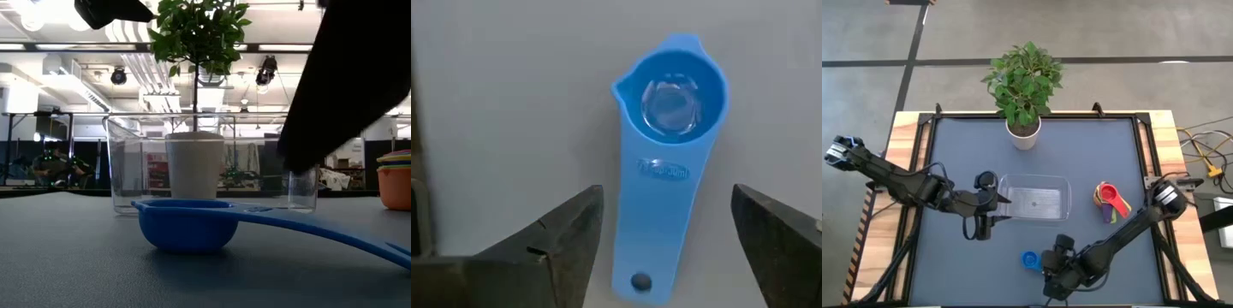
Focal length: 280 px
> What is the fingertip distance to the blue cup at 669,120 in m?
0.045 m
